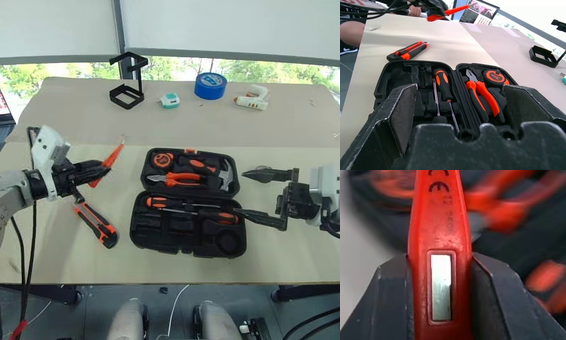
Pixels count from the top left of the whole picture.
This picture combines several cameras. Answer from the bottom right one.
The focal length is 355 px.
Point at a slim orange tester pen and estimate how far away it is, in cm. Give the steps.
Pixel: (437, 255)
Endpoints: (409, 243), (471, 240)
Apparent size = sqrt((471 - 409)^2 + (243 - 240)^2) = 62 px
Actual size: about 1.6 cm
Distance = focal length * actual size / apparent size = 355 * 1.6 / 62 = 9.2 cm
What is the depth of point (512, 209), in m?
0.251
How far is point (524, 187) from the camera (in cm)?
27.9
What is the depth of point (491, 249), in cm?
23.2
